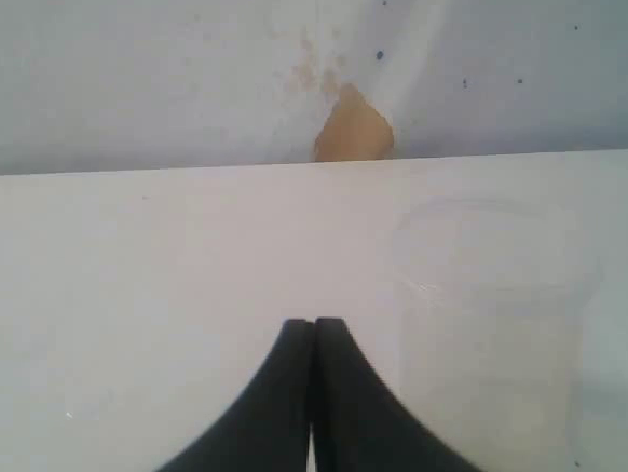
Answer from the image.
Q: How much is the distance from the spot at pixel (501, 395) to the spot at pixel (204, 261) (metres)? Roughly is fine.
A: 0.28
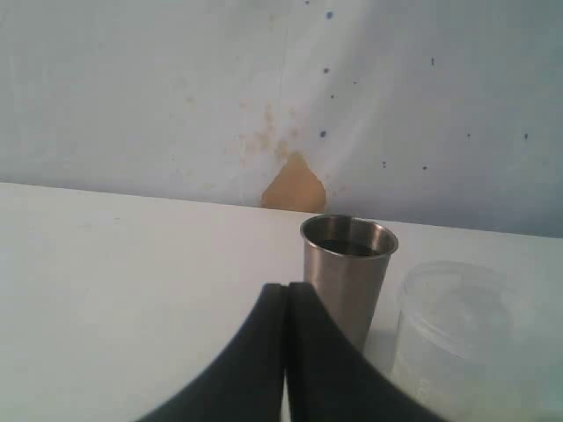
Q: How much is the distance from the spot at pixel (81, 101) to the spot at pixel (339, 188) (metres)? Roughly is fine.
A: 0.46
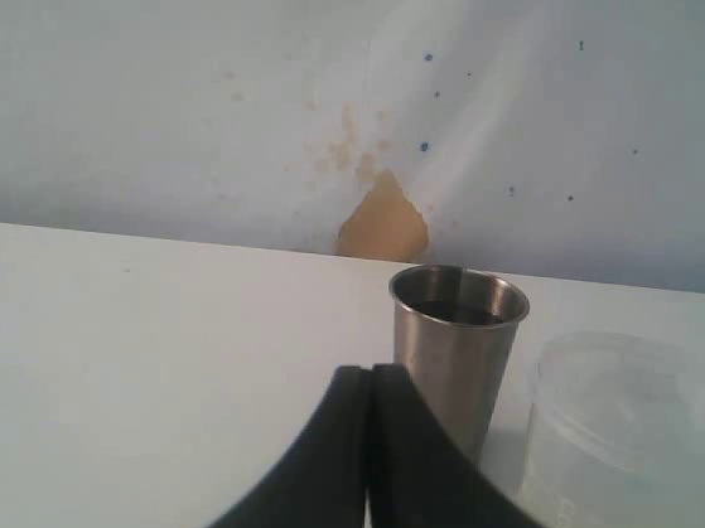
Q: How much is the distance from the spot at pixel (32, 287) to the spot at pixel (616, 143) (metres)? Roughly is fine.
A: 0.63
